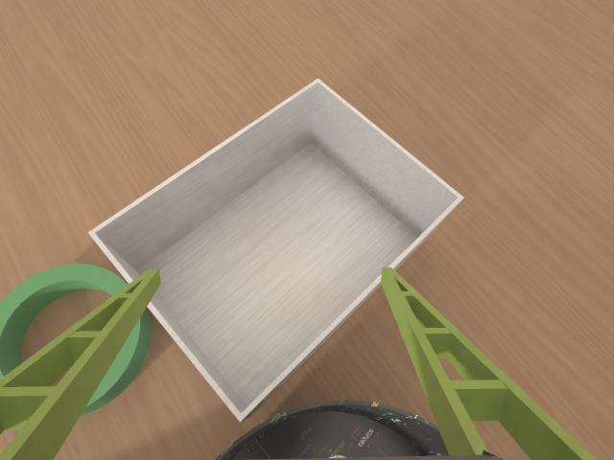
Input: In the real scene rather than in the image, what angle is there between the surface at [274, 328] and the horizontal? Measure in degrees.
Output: 0 degrees
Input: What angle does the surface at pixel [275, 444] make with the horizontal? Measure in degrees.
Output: 0 degrees
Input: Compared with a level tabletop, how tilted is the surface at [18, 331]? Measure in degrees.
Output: 90 degrees
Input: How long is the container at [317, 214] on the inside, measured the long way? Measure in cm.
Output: 18.8 cm
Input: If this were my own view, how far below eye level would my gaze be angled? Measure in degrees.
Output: 65 degrees
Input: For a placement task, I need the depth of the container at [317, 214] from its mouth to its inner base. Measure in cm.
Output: 7.4 cm
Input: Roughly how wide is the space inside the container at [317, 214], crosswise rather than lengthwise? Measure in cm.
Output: 13.5 cm
